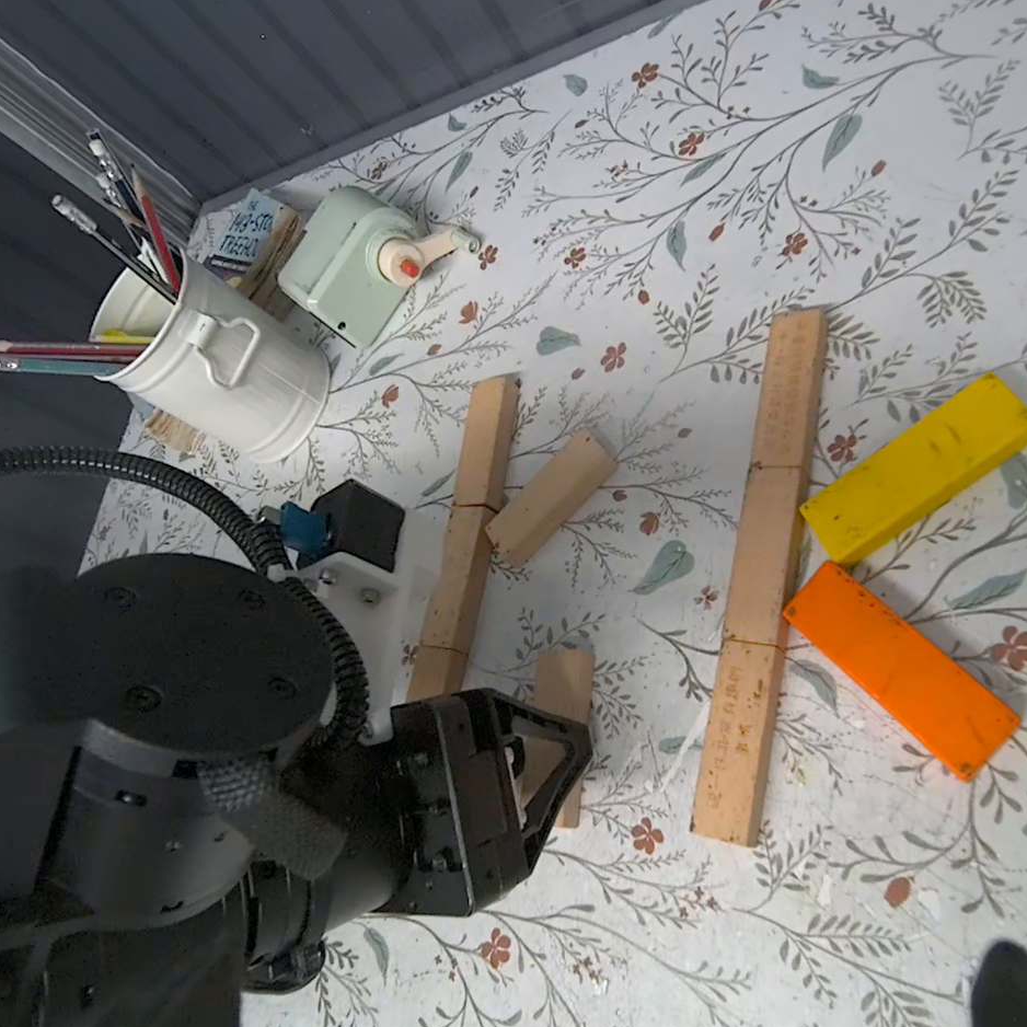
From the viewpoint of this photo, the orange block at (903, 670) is 27.9 cm away.
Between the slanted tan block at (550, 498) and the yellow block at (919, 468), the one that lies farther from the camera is the slanted tan block.
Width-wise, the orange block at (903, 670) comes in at 2.9 cm.
